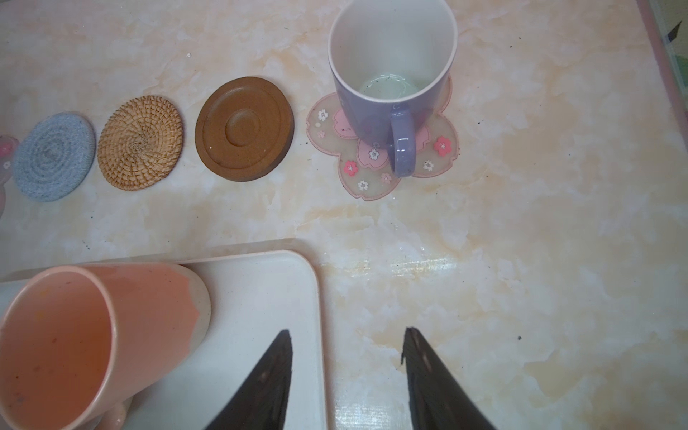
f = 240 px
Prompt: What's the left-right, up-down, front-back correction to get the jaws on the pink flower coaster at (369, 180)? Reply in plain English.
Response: To get to the pink flower coaster at (369, 180): 2.2 cm to the right, 0.5 cm up and 16.3 cm forward.

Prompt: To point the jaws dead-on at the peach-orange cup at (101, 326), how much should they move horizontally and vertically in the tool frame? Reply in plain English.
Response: In the gripper's own frame, pointing the fingers straight at the peach-orange cup at (101, 326) calls for a shift of 20.6 cm to the left and 8.5 cm down.

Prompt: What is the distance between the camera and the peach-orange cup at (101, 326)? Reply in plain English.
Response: Roughly 20.3 cm.

